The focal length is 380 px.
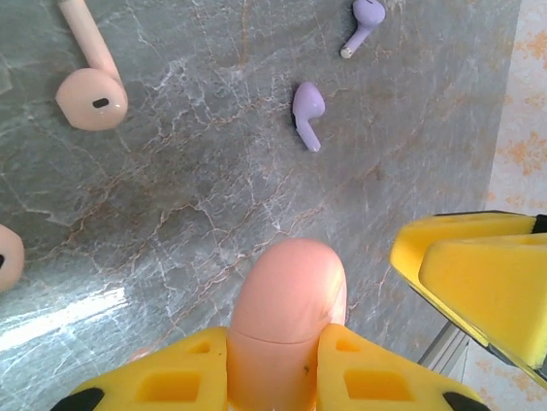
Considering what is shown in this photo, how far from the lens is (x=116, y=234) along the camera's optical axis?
0.12 m

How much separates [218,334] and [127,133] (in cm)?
6.5

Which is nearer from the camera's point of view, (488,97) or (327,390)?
(327,390)

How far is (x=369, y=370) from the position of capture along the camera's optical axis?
0.229 ft

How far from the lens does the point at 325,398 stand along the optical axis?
0.199 ft

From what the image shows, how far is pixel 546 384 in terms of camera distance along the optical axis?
112 mm

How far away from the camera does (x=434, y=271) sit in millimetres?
123

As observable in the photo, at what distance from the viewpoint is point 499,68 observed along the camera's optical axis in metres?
0.45

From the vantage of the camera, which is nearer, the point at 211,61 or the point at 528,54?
the point at 211,61

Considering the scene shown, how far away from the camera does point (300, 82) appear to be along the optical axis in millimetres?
171

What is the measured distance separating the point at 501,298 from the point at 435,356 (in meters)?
0.44

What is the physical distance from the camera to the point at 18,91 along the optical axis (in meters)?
0.09

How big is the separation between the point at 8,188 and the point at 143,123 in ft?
0.13

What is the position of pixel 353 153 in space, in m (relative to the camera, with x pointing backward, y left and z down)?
(-0.220, -0.046, -0.030)

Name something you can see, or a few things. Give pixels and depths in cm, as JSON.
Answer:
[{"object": "pink case", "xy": [289, 293], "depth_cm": 8.2}]

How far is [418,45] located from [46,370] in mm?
273

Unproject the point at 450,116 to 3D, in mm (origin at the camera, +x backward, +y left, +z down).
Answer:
(-341, -157, -79)

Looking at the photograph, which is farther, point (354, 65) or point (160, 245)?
point (354, 65)
